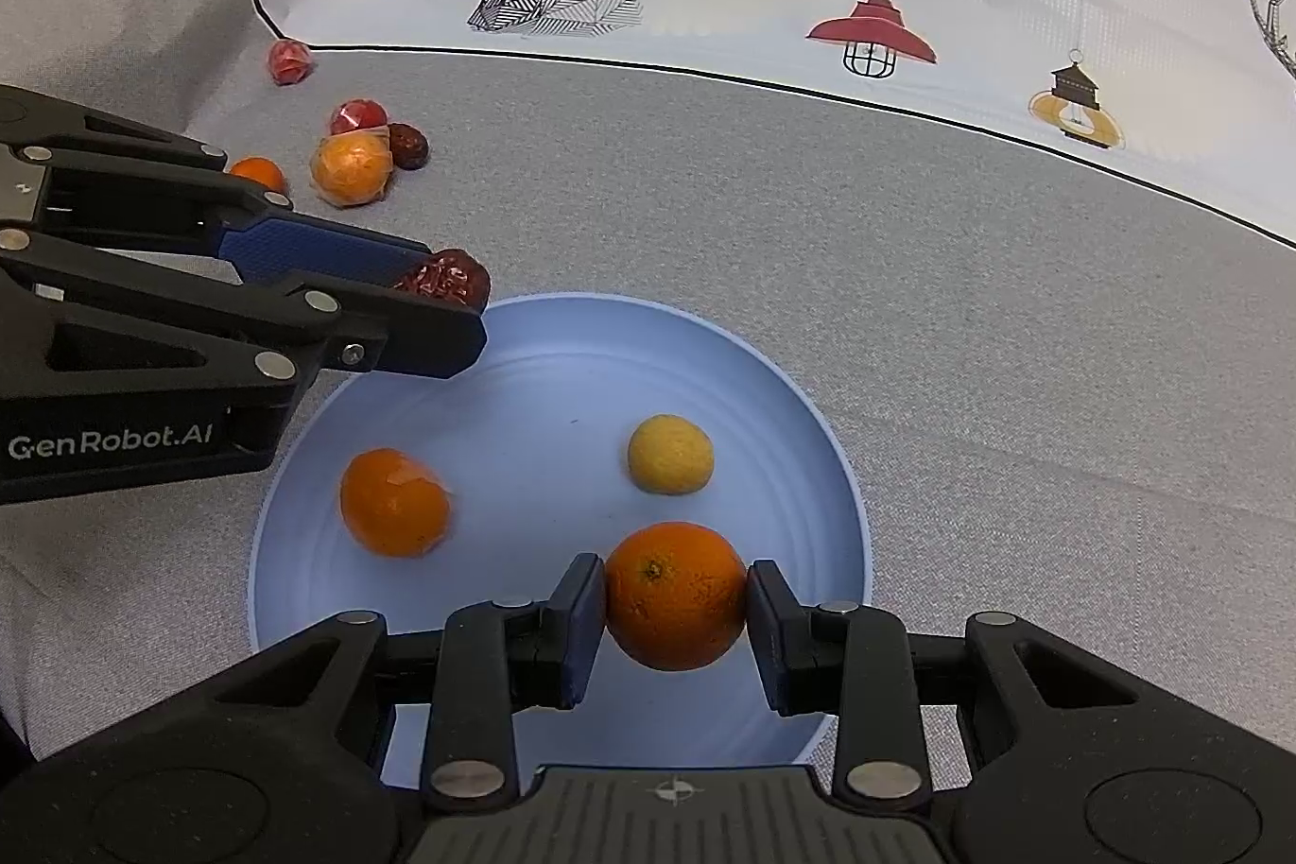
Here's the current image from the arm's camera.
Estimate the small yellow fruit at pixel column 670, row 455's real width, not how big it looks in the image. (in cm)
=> A gripper closing on the small yellow fruit at pixel column 670, row 455 needs an opening of about 2.8 cm.
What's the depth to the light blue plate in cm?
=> The image puts the light blue plate at a depth of 25.4 cm.
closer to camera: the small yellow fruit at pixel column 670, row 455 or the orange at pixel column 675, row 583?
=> Looking at the small yellow fruit at pixel column 670, row 455 and the orange at pixel column 675, row 583, the camera sits closer to the orange.
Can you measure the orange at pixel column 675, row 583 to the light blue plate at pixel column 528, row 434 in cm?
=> The vector from the orange at pixel column 675, row 583 to the light blue plate at pixel column 528, row 434 has a length of 12.4 cm.
